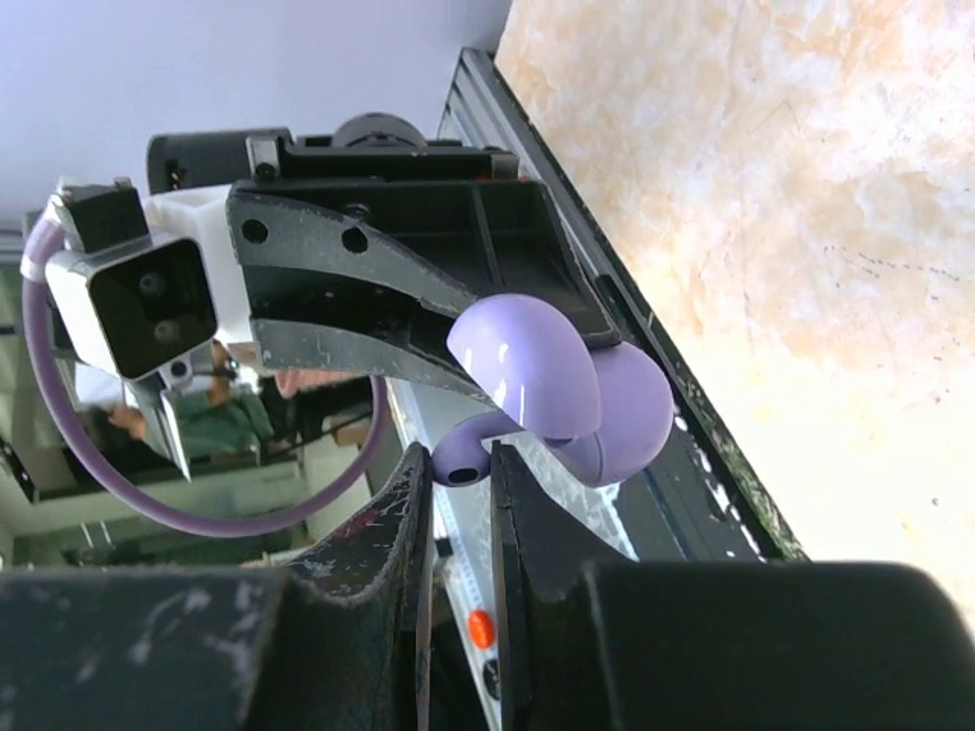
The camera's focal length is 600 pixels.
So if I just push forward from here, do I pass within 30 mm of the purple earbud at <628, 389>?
no

